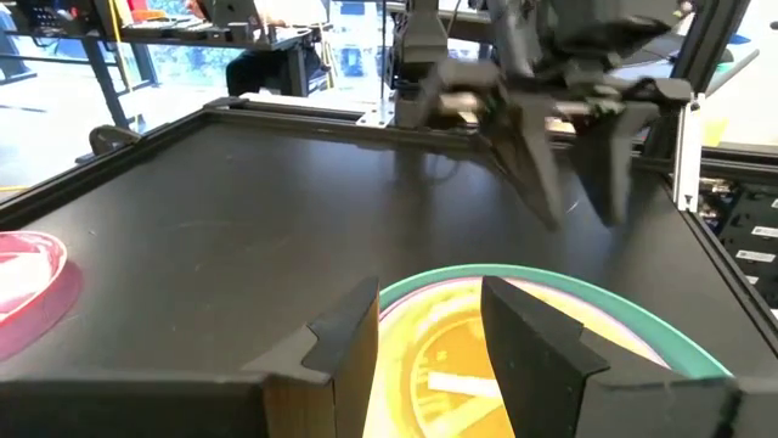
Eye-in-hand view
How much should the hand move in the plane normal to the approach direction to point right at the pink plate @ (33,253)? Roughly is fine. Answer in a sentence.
You'd move 0.35 m left and 0.10 m down.

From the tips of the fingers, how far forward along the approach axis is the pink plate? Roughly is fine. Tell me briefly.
0.24 m ahead.

